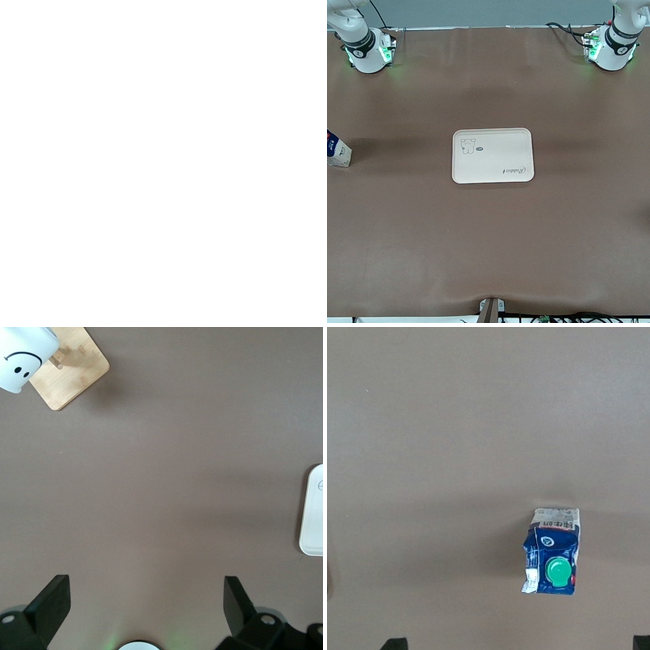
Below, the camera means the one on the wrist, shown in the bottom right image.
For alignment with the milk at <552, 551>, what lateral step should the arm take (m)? 0.021m to the right to line up with the milk at <552, 551>.
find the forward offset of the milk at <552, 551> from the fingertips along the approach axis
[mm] 309mm along the approach axis.
